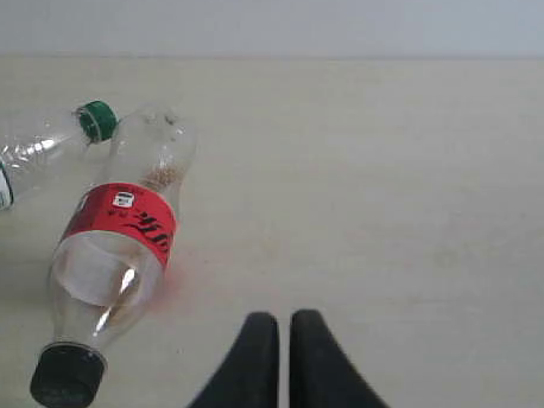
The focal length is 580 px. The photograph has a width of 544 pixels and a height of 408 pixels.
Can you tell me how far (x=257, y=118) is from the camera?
21.74 inches

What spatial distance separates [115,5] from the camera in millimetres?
632

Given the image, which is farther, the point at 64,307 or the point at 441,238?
the point at 441,238

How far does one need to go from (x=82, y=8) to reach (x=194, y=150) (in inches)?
9.98

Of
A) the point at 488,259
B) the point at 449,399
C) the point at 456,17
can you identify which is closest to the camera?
the point at 449,399

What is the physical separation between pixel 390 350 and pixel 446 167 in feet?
0.663

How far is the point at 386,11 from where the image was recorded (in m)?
0.627

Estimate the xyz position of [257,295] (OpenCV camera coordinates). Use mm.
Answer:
(-9, 58, 368)

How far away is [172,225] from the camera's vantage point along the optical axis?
0.372 metres

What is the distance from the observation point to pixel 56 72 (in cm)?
63.5

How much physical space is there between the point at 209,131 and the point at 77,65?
212 mm

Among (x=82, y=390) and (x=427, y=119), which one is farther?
(x=427, y=119)

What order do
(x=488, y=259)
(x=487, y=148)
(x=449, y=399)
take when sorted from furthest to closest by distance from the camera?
(x=487, y=148), (x=488, y=259), (x=449, y=399)

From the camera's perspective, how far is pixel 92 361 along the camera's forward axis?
28.9 cm

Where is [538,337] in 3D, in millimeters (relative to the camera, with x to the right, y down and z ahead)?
(155, 78, 339)

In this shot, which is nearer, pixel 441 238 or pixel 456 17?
pixel 441 238

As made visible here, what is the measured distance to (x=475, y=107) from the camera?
56.5 cm

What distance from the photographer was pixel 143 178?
1.272 feet

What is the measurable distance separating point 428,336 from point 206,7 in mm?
440

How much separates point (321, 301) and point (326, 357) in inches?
10.70

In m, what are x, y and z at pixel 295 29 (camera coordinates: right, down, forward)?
(0.026, -0.193, 0.643)

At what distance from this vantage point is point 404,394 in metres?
0.311

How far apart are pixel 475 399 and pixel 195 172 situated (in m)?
0.272
